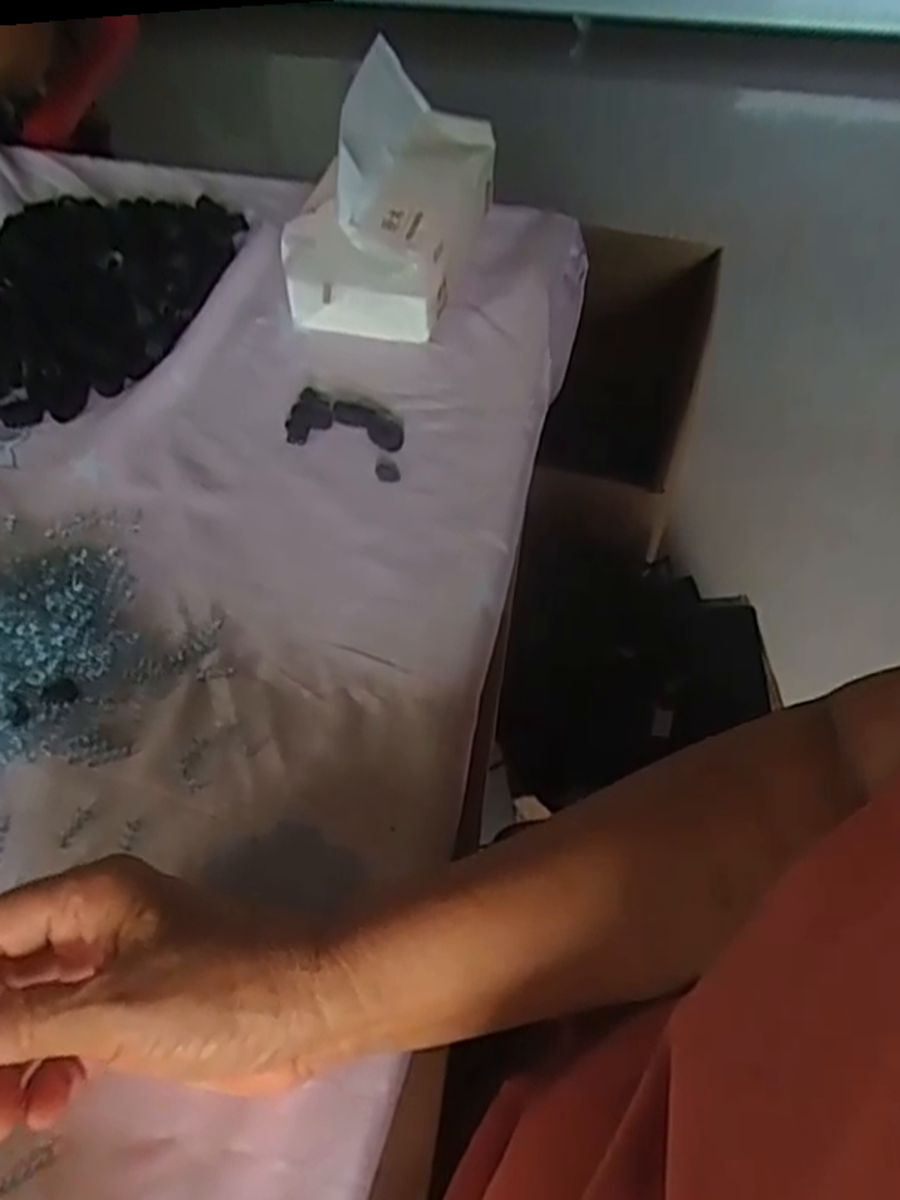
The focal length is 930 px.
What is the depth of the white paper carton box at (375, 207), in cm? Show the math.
Edges: (410, 79), (296, 326)
Actual size ≈ 17.4 cm
Size in pixels = sqrt((410 - 296)^2 + (326 - 79)^2) = 272 px
Depth = focal length * actual size / size in pixels = 930 * 17.4 / 272 = 59.5 cm
